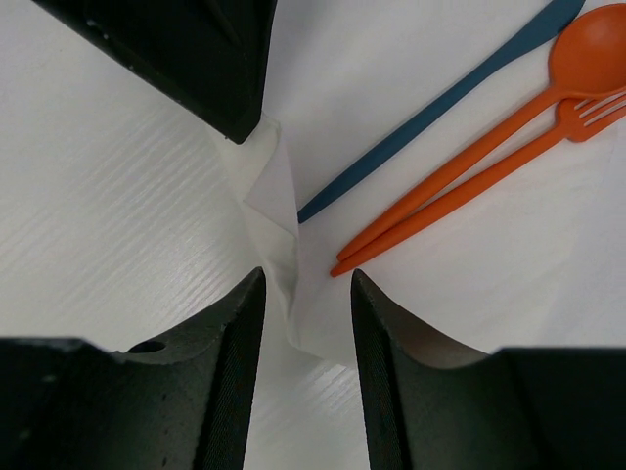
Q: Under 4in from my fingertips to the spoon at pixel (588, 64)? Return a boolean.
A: false
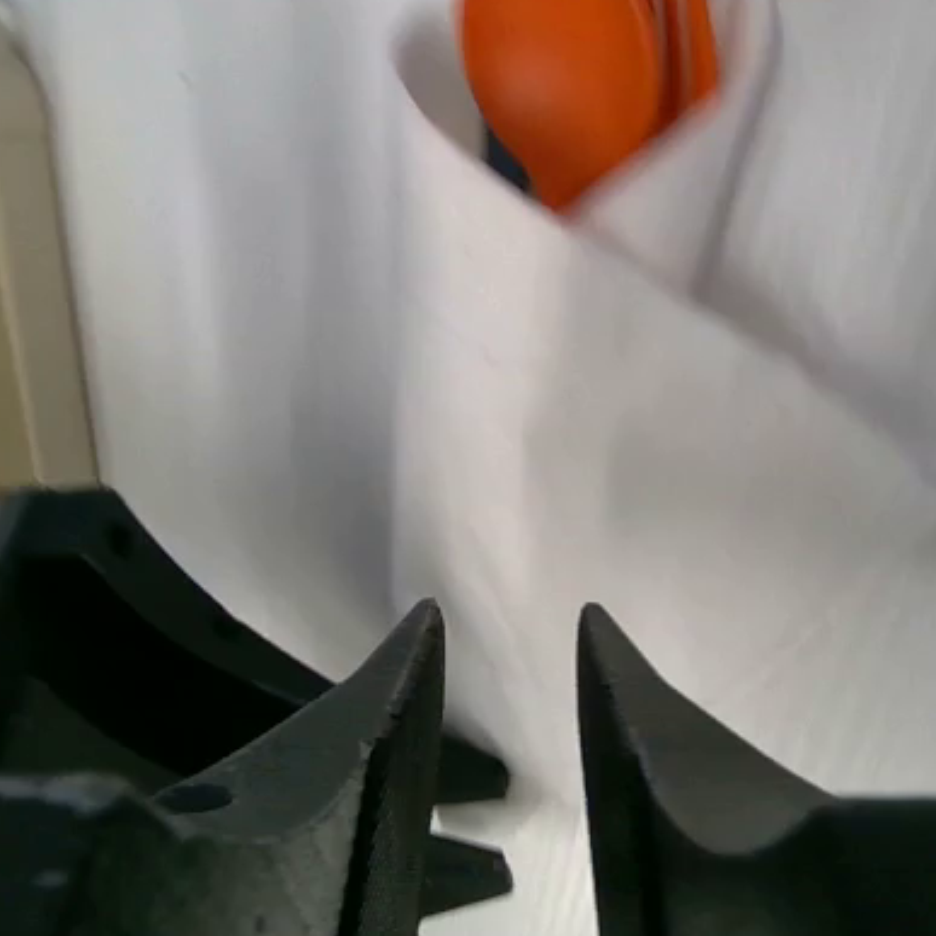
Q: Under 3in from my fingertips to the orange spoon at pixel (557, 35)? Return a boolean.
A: false
